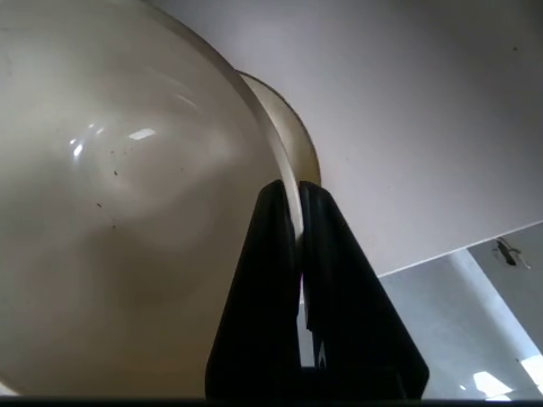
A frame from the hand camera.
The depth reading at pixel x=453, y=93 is 209 millimetres.
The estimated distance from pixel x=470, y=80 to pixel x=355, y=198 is 91 millimetres.
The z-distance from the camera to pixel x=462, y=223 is 201 millimetres.
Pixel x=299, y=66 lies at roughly 232 millimetres from the camera.
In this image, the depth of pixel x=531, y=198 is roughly 194 millimetres.
